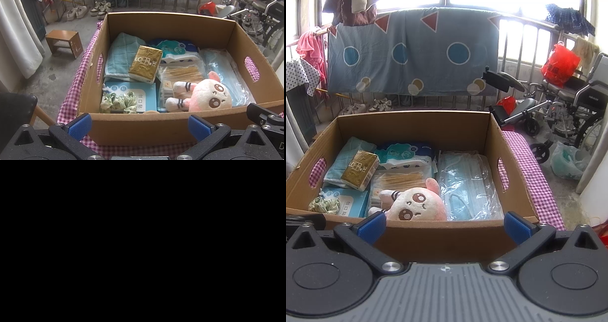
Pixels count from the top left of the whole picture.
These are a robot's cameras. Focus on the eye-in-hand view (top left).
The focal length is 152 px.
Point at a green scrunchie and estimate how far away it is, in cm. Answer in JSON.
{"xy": [117, 102], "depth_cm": 24.4}
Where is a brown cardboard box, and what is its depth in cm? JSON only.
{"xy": [180, 128], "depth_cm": 18.3}
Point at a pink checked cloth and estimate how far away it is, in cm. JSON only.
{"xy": [75, 92], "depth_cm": 30.5}
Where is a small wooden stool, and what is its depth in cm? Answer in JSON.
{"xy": [62, 35], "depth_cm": 99.3}
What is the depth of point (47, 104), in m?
0.81
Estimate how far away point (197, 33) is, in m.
0.38
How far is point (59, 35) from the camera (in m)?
1.00
